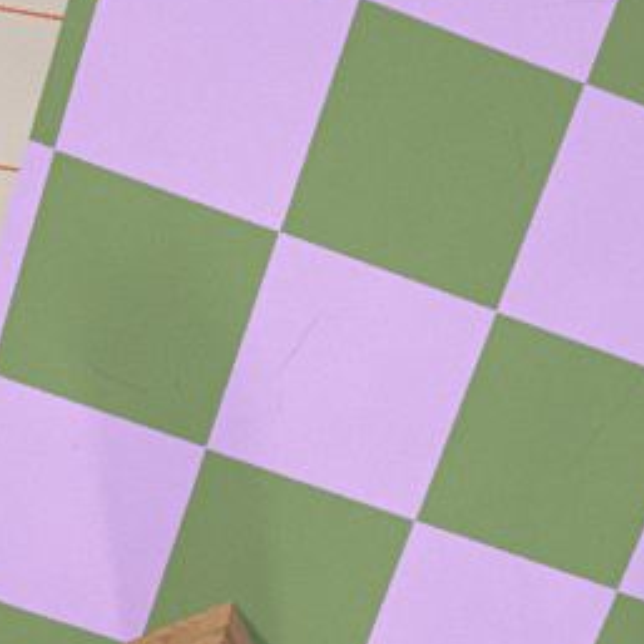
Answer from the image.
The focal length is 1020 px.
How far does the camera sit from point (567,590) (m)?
0.221
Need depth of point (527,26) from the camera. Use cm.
21.3
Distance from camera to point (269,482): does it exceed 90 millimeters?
Yes
